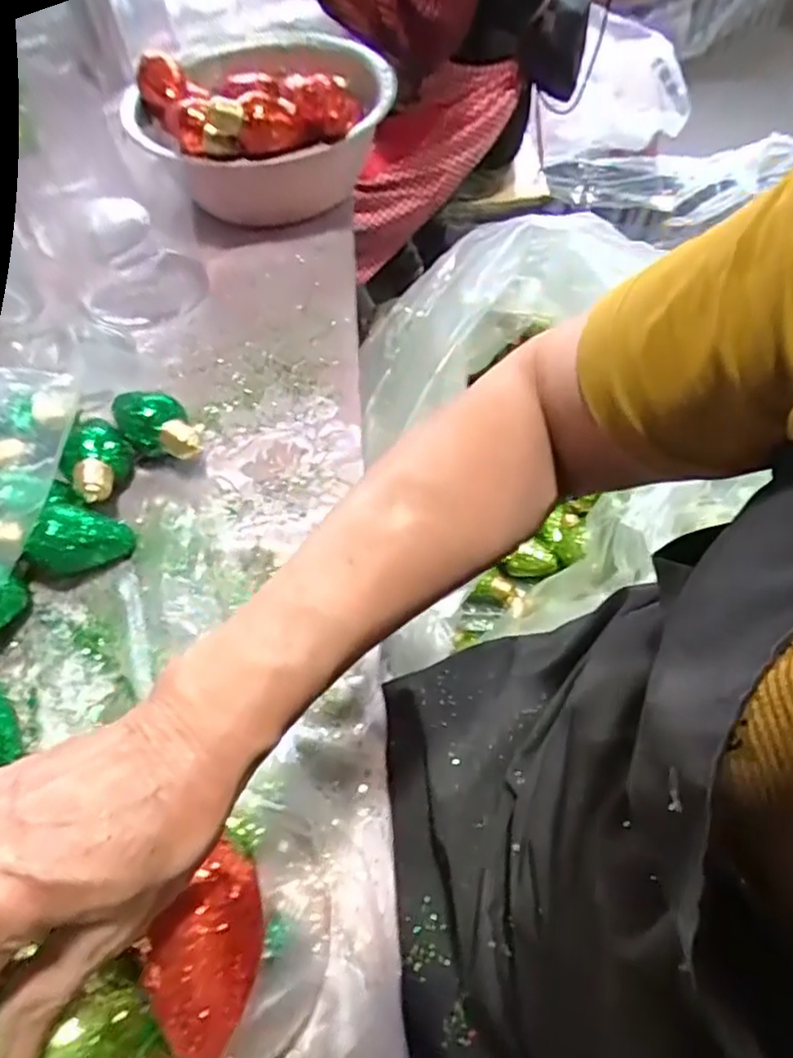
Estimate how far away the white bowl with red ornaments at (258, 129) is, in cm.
72.2
